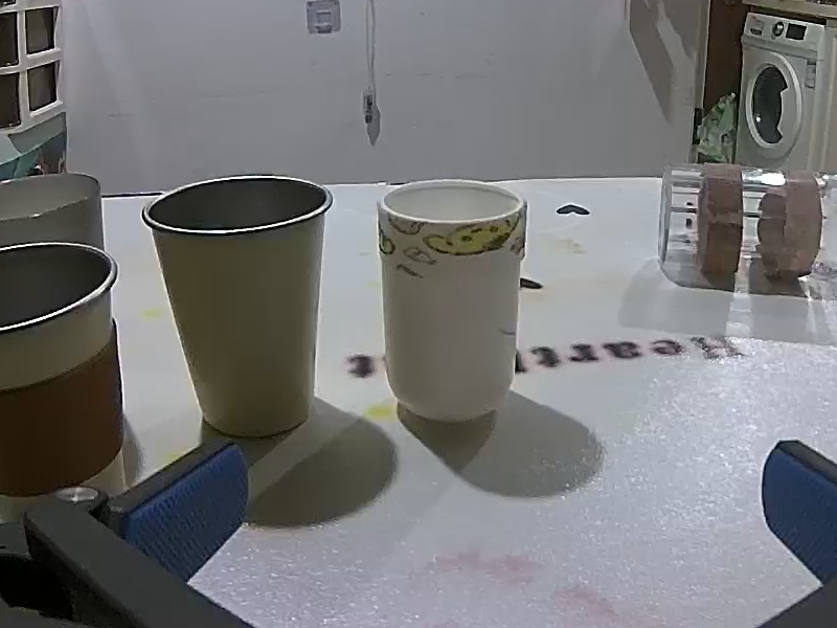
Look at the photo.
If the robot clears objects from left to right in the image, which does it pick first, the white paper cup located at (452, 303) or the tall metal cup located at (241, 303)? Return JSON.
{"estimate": "the tall metal cup"}
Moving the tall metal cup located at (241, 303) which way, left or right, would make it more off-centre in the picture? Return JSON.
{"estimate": "left"}
